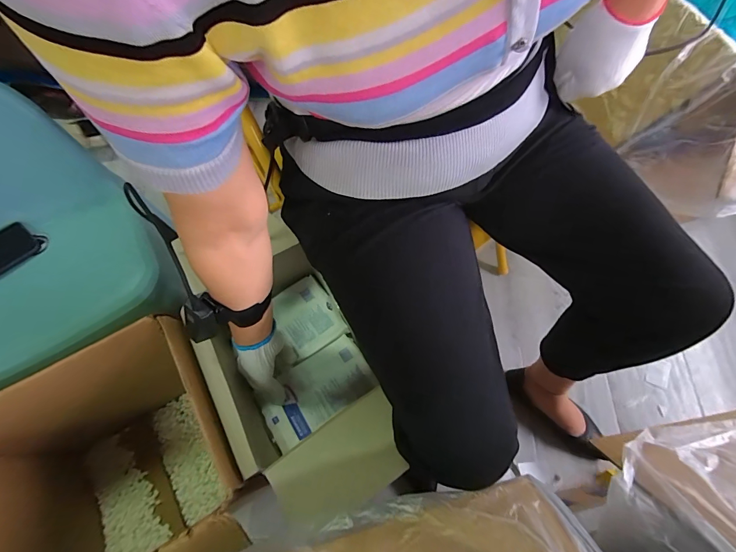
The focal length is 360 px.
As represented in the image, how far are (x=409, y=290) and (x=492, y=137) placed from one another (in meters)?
0.190

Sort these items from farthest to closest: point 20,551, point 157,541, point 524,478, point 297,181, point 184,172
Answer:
point 157,541 > point 20,551 > point 297,181 > point 524,478 > point 184,172

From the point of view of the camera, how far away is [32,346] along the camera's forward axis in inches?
21.90

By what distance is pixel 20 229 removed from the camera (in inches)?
26.60

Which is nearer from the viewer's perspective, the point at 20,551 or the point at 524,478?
the point at 524,478

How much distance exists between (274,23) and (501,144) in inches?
11.80

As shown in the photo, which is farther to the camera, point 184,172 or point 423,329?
point 423,329

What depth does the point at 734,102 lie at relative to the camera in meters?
0.528

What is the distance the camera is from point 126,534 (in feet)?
2.265

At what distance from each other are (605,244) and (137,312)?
2.406ft

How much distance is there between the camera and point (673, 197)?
60.6cm

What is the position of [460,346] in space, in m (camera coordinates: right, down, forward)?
(0.103, 0.079, 0.397)

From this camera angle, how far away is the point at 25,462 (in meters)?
0.625

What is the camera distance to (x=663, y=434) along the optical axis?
400mm

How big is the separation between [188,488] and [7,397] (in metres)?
0.383

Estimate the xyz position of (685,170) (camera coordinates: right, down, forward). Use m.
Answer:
(0.517, -0.172, 0.582)

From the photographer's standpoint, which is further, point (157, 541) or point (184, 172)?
point (157, 541)

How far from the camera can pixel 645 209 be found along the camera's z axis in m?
0.455

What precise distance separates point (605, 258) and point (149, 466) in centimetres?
93.0

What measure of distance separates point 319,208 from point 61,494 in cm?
74.2

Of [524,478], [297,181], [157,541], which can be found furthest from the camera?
[157,541]

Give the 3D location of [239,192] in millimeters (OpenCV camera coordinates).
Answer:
(-106, -69, 295)

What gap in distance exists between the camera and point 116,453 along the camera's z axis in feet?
2.470
